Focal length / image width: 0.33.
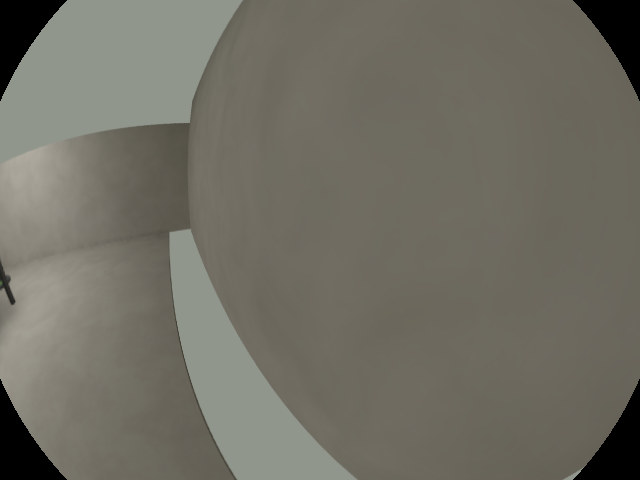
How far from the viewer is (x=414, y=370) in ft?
0.706

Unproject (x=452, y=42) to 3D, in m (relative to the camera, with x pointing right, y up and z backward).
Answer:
(0.132, 0.196, -0.111)

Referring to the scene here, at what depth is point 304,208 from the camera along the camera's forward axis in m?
0.346

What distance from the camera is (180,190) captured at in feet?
8.318

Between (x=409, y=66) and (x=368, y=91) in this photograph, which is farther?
(x=368, y=91)

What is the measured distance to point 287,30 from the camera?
30.1cm

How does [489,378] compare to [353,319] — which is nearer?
[489,378]

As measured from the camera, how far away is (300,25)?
26.7 cm

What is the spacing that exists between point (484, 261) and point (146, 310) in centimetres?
169.8

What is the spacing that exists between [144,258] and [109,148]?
1.715 metres

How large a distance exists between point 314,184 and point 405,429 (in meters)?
0.436

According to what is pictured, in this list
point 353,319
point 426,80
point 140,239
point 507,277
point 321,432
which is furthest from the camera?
point 140,239

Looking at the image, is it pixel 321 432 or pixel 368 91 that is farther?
pixel 321 432

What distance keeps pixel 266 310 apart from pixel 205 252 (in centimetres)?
121.3

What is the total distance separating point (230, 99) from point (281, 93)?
0.443 m

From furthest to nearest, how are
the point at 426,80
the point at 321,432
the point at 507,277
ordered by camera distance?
1. the point at 321,432
2. the point at 426,80
3. the point at 507,277

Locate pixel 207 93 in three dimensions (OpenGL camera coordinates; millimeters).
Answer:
(-773, 1007, -1052)

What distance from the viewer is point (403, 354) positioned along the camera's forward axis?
8.98 inches

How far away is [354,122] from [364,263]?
0.181 meters

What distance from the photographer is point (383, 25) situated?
15.7 centimetres

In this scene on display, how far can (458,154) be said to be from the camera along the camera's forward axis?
0.492 feet

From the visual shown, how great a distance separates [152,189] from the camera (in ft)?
7.373

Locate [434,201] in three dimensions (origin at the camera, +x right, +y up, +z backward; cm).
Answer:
(11.0, 3.7, -17.9)
